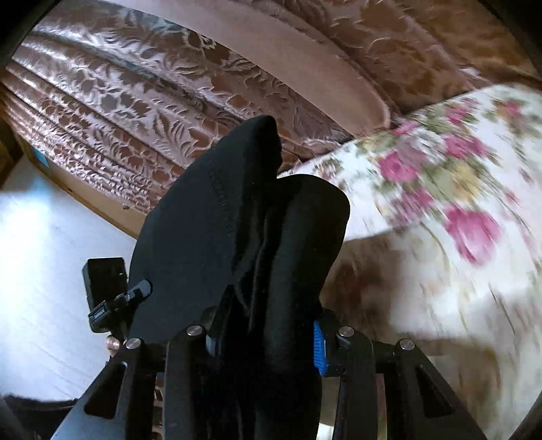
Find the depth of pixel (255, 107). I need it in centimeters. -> 31.9 centimetres
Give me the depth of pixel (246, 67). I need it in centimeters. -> 30.0 centimetres
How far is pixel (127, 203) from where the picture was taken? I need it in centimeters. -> 81.3 centimetres
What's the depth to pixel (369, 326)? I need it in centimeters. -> 17.0 centimetres
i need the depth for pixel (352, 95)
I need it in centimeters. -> 24.3 centimetres
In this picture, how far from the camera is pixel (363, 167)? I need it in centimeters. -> 28.1 centimetres
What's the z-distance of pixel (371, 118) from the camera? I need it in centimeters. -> 26.8 centimetres
